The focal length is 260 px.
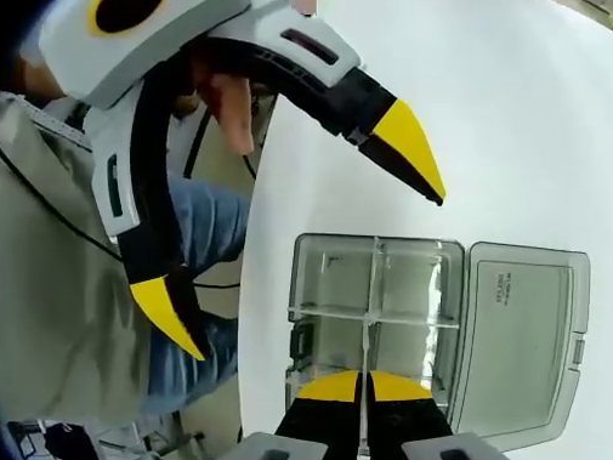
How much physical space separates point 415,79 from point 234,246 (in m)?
0.42

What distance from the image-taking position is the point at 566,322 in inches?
4.48

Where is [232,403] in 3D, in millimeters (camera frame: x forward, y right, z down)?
(996, -402, 812)

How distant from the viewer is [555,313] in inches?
4.77

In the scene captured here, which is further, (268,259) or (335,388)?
(268,259)

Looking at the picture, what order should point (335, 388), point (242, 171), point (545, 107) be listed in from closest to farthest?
point (335, 388) < point (545, 107) < point (242, 171)

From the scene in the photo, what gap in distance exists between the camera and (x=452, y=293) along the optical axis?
158 millimetres

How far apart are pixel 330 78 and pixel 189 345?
0.417 ft

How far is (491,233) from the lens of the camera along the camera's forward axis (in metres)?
0.17

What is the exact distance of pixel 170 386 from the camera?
1.000 feet

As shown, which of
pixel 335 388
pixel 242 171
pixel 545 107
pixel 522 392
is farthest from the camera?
pixel 242 171

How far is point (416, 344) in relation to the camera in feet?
0.58

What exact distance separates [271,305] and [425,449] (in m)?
0.20

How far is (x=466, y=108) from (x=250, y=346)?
328mm

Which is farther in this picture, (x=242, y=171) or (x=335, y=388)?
(x=242, y=171)

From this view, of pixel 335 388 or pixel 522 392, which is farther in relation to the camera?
pixel 522 392

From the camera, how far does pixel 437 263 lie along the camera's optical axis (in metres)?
0.18

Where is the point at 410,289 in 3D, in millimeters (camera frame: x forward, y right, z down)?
(189, 83, 47)

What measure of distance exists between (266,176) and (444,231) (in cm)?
18.5

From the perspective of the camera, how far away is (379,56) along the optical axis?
0.26m

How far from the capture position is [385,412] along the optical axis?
63 millimetres

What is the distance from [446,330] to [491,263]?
0.06 meters

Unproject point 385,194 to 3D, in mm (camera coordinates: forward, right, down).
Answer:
(216, 68, -32)
